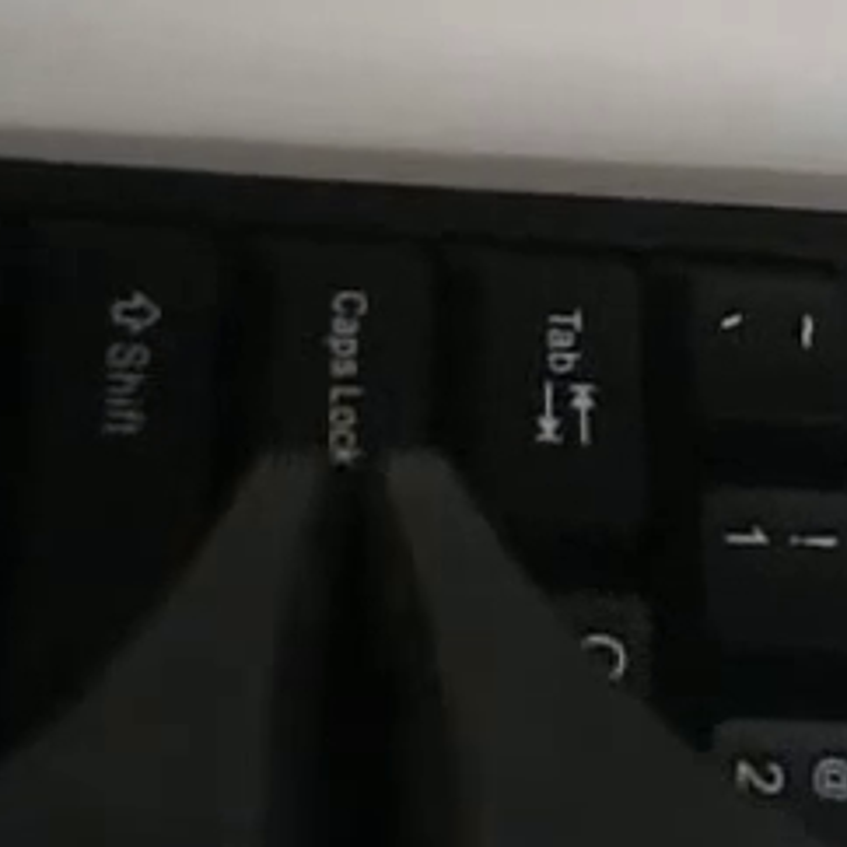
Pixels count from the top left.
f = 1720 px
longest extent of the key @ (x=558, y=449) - 2.5 cm
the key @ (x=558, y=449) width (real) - 1.5 cm
